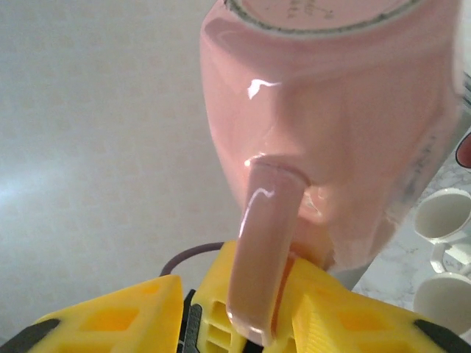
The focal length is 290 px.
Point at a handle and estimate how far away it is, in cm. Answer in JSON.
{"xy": [261, 243], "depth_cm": 7.4}
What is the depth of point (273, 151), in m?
0.069
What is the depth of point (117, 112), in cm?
55.6
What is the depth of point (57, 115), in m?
0.544
